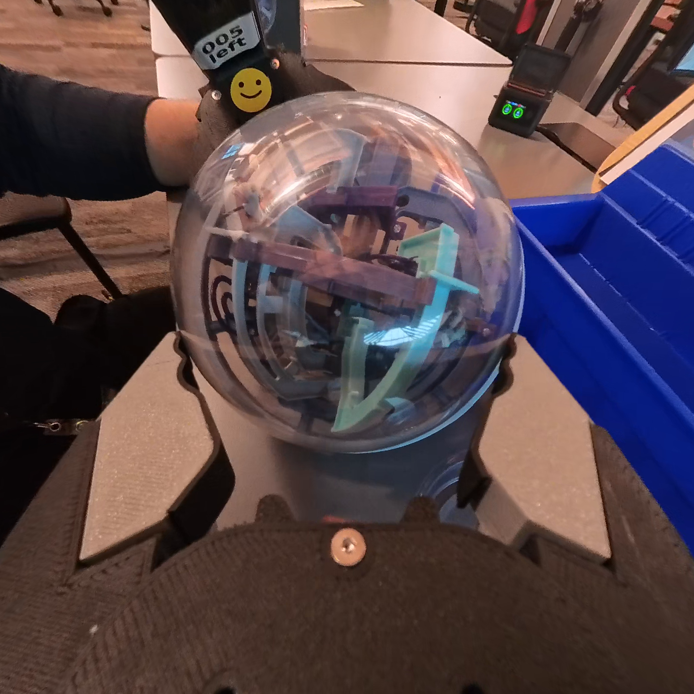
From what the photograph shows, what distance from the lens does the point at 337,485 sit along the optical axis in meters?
0.177

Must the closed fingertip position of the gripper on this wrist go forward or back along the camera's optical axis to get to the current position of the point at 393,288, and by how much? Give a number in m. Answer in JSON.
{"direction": "back", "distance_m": 0.057}

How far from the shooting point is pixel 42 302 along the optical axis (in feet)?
3.494

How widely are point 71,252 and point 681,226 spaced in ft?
5.764

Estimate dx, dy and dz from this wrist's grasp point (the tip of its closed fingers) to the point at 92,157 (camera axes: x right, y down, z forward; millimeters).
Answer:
(-241, -166, 124)

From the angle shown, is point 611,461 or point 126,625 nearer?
point 126,625

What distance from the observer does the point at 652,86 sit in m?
1.571

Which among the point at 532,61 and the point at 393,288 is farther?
the point at 532,61

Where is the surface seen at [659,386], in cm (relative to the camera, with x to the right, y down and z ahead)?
(12.5, 1.6, 11.6)

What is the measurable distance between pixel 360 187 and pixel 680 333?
32.8 centimetres

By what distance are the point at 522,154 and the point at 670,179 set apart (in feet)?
0.797

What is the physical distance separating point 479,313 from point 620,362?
8.0 cm

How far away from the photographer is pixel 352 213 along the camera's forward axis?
10.0 cm

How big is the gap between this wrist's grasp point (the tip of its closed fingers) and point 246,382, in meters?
0.064

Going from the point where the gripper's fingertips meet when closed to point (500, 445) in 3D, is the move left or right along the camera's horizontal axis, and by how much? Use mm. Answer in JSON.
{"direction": "right", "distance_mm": 39}

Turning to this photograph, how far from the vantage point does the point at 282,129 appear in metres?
0.105

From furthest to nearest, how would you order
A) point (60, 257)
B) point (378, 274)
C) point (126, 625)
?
point (60, 257) → point (378, 274) → point (126, 625)

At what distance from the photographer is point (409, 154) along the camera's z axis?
4.09 inches

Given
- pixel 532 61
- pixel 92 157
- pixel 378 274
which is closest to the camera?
pixel 378 274

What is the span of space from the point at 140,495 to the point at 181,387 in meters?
0.035

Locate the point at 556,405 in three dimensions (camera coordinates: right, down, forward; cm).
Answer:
(6.1, 1.7, 8.5)

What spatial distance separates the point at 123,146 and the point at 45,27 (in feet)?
13.262

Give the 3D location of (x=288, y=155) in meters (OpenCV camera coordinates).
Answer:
(-0.020, -0.067, 0.102)

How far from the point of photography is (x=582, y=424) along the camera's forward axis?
0.079m

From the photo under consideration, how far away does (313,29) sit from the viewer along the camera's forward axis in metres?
0.647

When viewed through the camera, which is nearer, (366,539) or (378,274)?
(366,539)

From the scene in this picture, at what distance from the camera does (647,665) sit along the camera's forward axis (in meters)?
0.041
